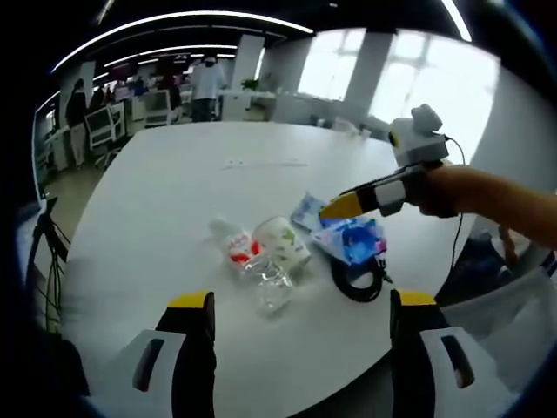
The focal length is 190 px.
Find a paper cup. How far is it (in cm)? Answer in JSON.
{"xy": [275, 234], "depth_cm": 27.1}
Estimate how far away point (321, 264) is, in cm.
32.3
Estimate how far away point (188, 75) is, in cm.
203.8
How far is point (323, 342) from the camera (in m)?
0.213
